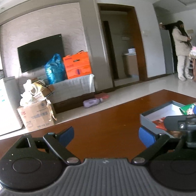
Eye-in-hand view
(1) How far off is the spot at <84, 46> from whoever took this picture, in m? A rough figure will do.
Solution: 2.3
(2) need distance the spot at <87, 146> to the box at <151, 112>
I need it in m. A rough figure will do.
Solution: 0.3
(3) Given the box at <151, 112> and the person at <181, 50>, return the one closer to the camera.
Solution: box
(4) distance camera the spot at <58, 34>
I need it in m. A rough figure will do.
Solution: 2.0
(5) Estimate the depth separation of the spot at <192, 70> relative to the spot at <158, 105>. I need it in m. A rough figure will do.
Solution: 2.1
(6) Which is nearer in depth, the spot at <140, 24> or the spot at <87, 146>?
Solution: spot at <87, 146>
